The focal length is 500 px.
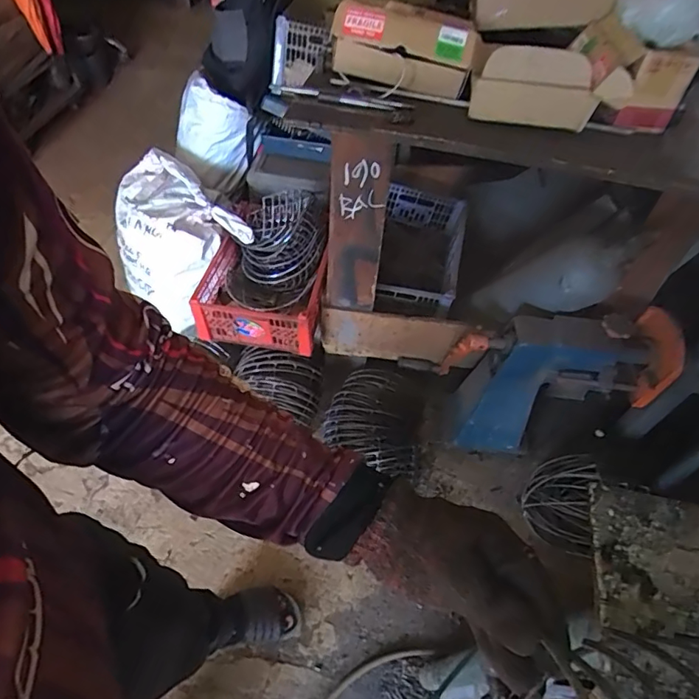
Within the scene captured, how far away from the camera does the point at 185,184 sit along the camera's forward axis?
1399 mm

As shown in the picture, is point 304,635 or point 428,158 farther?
point 428,158

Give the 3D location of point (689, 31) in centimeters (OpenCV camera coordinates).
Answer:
(68.6, -64.2, 101.9)

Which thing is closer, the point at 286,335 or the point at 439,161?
the point at 286,335

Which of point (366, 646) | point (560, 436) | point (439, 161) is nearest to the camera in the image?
point (366, 646)

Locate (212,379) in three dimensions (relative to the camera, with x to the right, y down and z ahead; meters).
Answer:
(-0.094, 0.021, 0.347)

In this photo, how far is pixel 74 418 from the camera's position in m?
0.306

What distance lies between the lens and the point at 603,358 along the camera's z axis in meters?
1.101

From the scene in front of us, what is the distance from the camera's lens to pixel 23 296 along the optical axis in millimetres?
231

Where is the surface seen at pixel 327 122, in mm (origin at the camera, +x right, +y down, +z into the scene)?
(-40, -423, 939)

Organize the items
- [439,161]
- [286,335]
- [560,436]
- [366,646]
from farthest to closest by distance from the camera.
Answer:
[439,161]
[560,436]
[286,335]
[366,646]

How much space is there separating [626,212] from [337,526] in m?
1.093

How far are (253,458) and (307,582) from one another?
94.9 centimetres

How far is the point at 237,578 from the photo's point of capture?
1157 millimetres

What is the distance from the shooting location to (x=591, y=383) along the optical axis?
44.86 inches

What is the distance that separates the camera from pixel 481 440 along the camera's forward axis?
4.387ft

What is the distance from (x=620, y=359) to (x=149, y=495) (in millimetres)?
1157

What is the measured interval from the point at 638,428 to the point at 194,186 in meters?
1.341

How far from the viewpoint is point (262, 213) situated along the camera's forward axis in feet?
4.636

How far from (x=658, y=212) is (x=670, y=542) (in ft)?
2.612

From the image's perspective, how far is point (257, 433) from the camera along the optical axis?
0.344 meters

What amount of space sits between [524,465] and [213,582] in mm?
820

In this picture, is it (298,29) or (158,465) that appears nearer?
(158,465)
